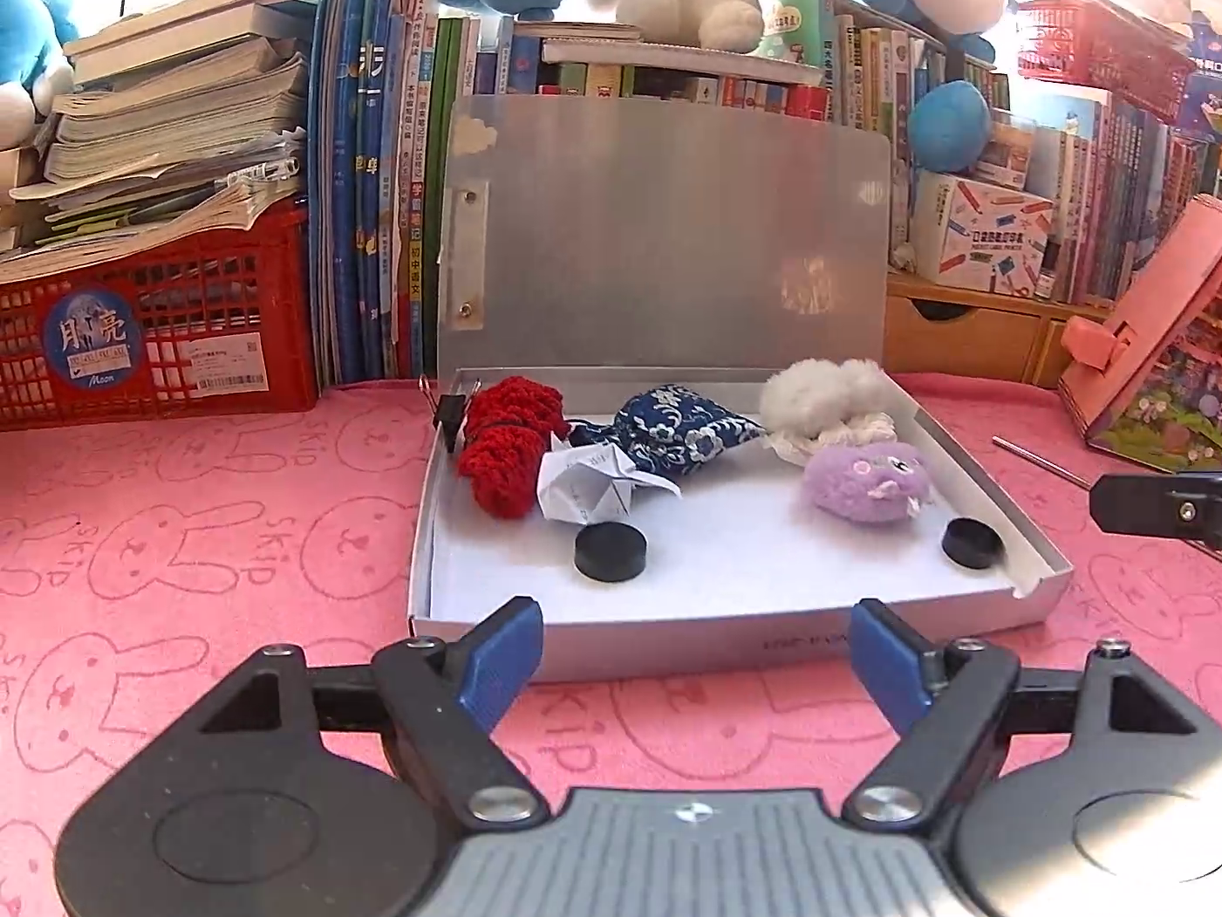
[request] To slip past the purple plush without contact, should the gripper travel along the left or right part of the frame?
[reply] left
[request] Would cropping away the right half of the photo leave the part of the red basket at column 150, row 320 in it?
[reply] yes
[request] Coming at the blue floral pouch from the same side as the purple plush: is that the right or left in the camera image?
[reply] right
